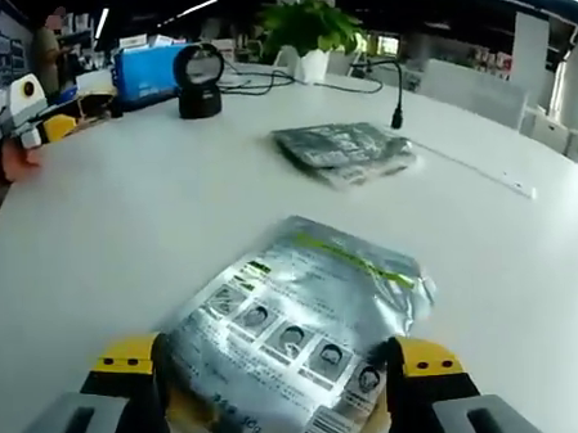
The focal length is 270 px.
Going by depth from the camera, is point (200, 89) the nearer one relative to the smooth white table seen at (92, 225)? Return JSON.
Answer: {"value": false}
Please report the distance between the lens and the foil pouch seen at (292, 335). In mm, please. Return JSON.
Answer: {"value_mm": 123}
So how far is the smooth white table seen at (92, 225) from the foil pouch seen at (292, 335)? In mm, please. Return JSON.
Answer: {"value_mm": 194}
Where along the depth axis is point (476, 230), counting from the camera? In mm, please. Return JSON.
Answer: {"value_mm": 202}
Point (344, 77) further away than point (330, 21)? Return JSON.
Answer: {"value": true}
Could you figure out which of point (94, 226) and point (233, 416) is farther away? Return JSON.
Answer: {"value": "point (94, 226)"}
Point (344, 77) from point (476, 230), distance? In mm, please. Return JSON.
Answer: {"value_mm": 1029}
Where along the depth axis is point (200, 221), counting from the camera? In mm, please. Return JSON.
Answer: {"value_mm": 204}
